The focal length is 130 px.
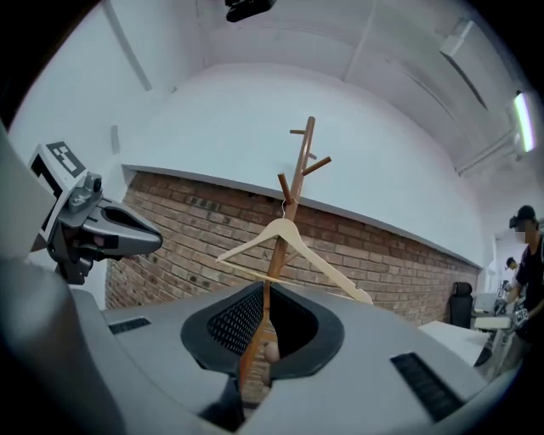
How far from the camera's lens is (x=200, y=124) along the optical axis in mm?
676

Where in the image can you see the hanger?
(285, 228)

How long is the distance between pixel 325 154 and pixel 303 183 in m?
0.242

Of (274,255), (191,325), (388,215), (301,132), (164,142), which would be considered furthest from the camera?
(164,142)

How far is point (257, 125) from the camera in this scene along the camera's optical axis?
26.26 inches

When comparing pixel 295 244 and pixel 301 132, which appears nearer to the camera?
pixel 295 244

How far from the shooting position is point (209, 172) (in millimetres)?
580

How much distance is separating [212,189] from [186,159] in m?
0.231

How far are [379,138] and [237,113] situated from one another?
3.422 feet

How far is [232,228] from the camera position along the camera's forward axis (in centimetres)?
66.1

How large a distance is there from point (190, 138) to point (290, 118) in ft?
2.079

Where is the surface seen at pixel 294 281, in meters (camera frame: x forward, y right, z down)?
(0.602, 0.113, 0.328)

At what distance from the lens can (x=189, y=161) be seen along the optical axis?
1.958ft

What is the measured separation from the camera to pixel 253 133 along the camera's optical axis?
0.647 meters

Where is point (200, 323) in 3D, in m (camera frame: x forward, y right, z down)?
(0.047, -0.035, 0.052)

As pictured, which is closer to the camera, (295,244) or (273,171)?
(295,244)

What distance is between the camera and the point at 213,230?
654 millimetres

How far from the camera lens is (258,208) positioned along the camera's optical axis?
0.692 m
